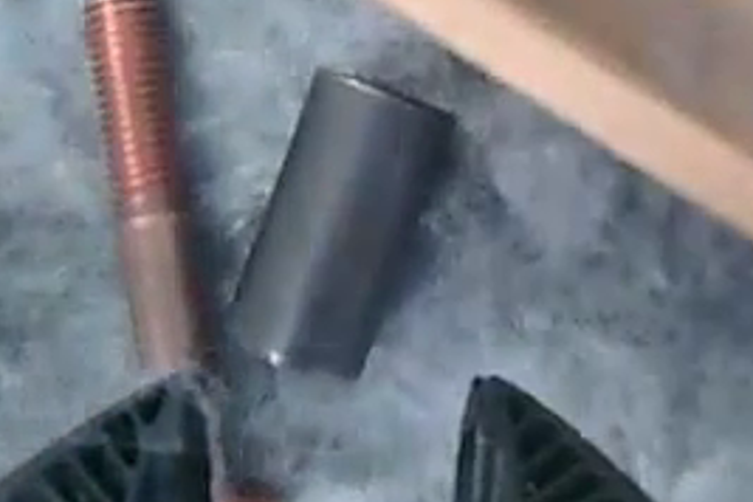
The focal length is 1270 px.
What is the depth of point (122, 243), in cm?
16.7
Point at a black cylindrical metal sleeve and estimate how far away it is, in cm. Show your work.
Pixel: (370, 148)
Edges: (282, 365), (391, 92)
Apparent span = √((391 − 282)² + (365 − 92)²) = 294 px
Physical span ≈ 3.6 cm
Depth = focal length × physical span ÷ apparent span = 1270 × 3.6 ÷ 294 = 15.6 cm
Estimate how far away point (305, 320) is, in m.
0.156
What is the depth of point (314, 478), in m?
0.173
